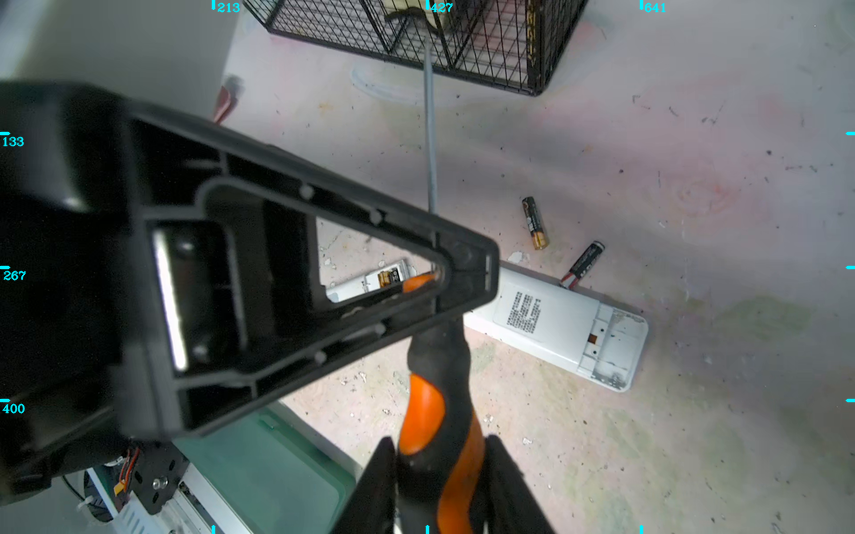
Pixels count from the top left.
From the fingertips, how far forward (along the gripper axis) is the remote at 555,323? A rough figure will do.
13 cm
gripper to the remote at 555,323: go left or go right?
right
